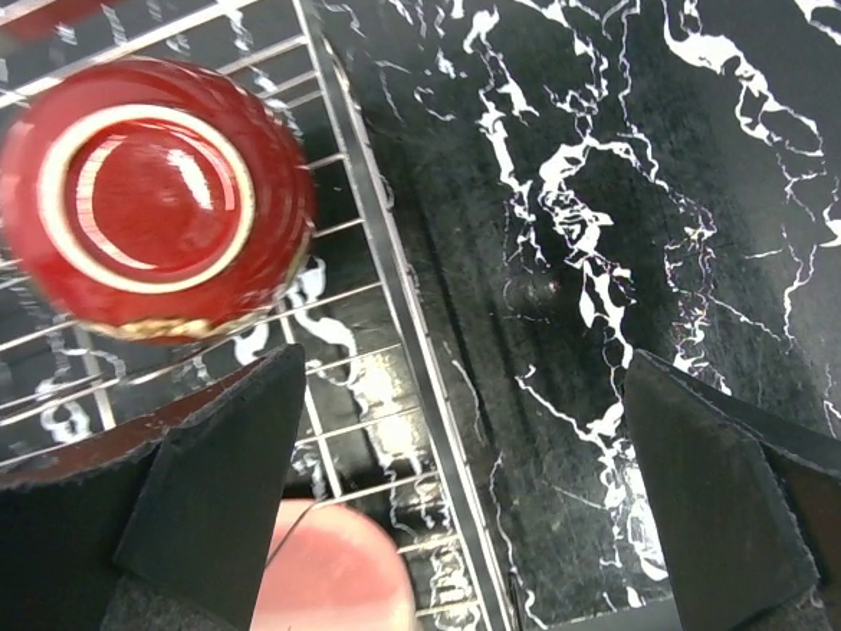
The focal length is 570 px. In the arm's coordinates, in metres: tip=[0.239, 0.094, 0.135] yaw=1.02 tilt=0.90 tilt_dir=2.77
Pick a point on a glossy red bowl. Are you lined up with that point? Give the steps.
Glossy red bowl: at (158, 199)
Where the gripper would land if it went straight down: (519, 333)
Offset right in the picture ≈ -0.099 m
Offset up in the picture ≈ 0.050 m
Picture right, in the arm's axes = (cos(yaw), sin(yaw)) = (cos(1.02), sin(1.02)) = (0.523, 0.852)
Picture up, in the arm's axes = (-sin(yaw), cos(yaw)) = (-0.852, 0.523)
Move = offset right × picture right + offset up × picture up = -0.099 × (0.523, 0.852) + 0.050 × (-0.852, 0.523) = (-0.094, -0.058) m
New position = tip + move = (0.239, 0.094) + (-0.094, -0.058) = (0.145, 0.036) m
Distance to move = √((-0.094)² + (-0.058)²) = 0.110 m
Lined up (within 0.02 m)? 0.110 ≥ 0.02, so no
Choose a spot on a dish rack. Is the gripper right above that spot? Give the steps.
Dish rack: at (72, 383)
Where the gripper would land if it went straight down: (519, 333)
Offset right in the picture ≈ -0.253 m
Offset up in the picture ≈ -0.029 m
Picture right, in the arm's axes = (cos(yaw), sin(yaw)) = (cos(1.02), sin(1.02)) = (0.523, 0.852)
Picture up, in the arm's axes = (-sin(yaw), cos(yaw)) = (-0.852, 0.523)
Move = offset right × picture right + offset up × picture up = -0.253 × (0.523, 0.852) + (-0.029) × (-0.852, 0.523) = (-0.108, -0.231) m
New position = tip + move = (0.239, 0.094) + (-0.108, -0.231) = (0.131, -0.137) m
Distance to move = √((-0.108)² + (-0.231)²) = 0.255 m
Lined up (within 0.02 m)? 0.255 ≥ 0.02, so no
